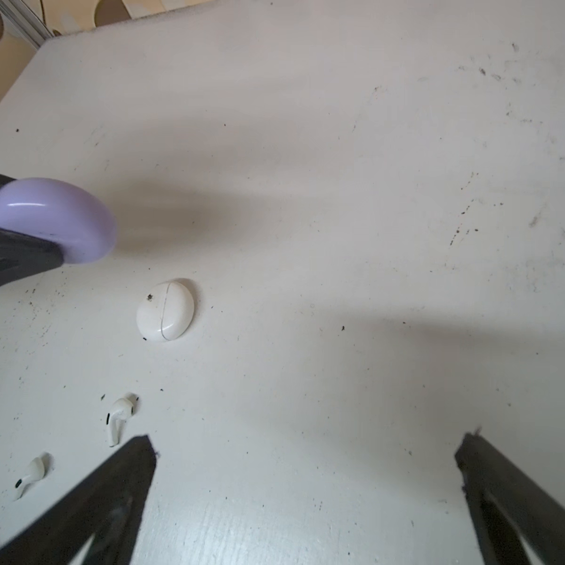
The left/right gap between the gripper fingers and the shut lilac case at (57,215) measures 11 centimetres to the left.
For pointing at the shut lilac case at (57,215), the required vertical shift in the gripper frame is up.
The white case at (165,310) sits 20 centimetres from the gripper's fingertips.
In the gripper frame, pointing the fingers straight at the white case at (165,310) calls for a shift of 11 centimetres to the left and 5 centimetres down.
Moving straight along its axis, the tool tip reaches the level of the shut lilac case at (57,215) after 8 centimetres.
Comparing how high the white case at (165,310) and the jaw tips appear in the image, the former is higher.
